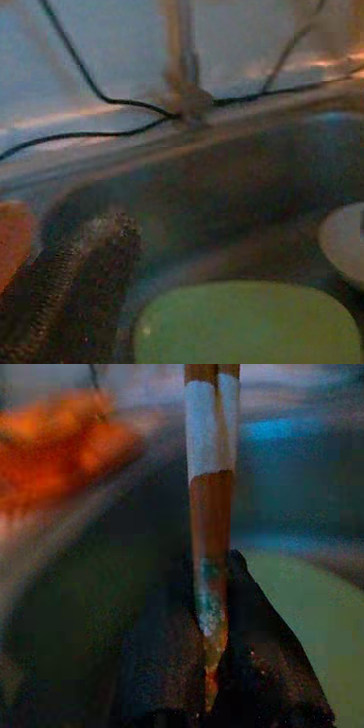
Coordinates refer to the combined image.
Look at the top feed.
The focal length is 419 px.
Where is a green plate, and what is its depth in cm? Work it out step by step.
Location: (250, 356)
Endpoints: (133, 361), (361, 361)
Span in pixels = 361 - 133 = 228 px
Actual span ≈ 22.8 cm
Depth = focal length · actual span / span in pixels = 419 · 22.8 / 228 = 41.9 cm
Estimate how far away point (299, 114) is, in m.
0.578
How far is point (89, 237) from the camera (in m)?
0.084
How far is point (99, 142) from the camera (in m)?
0.505
